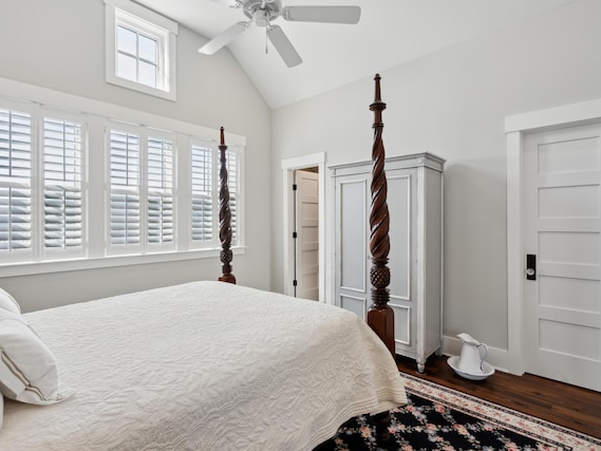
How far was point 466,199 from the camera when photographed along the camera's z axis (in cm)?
305

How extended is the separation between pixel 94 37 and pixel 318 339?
349cm

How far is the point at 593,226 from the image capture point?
2.51 m

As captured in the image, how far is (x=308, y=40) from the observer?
3.65m

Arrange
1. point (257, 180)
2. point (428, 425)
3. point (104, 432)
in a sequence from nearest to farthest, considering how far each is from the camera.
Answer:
point (104, 432) < point (428, 425) < point (257, 180)

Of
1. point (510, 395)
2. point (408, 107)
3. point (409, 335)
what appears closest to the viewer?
point (510, 395)

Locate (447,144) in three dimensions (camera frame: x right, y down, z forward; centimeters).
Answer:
(146, -81, 317)

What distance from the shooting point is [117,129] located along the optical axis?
3.26 meters

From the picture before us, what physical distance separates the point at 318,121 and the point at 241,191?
142cm

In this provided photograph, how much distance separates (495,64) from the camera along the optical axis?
288 centimetres

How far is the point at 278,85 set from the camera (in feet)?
14.5

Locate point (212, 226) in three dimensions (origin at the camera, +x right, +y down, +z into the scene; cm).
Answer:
(-112, 1, 409)

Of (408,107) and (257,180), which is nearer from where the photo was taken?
(408,107)

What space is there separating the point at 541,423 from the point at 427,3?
3418 millimetres

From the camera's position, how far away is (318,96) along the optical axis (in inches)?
168

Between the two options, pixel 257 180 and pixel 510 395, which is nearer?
pixel 510 395

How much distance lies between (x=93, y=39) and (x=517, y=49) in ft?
12.8

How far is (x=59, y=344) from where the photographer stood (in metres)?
1.40

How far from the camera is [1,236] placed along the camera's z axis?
103 inches

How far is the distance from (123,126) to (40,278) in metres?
1.63

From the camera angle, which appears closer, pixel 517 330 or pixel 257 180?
pixel 517 330

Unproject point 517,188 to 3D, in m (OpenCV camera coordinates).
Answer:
(1.87, -0.32, 2.75)

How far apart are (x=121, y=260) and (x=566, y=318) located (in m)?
4.08
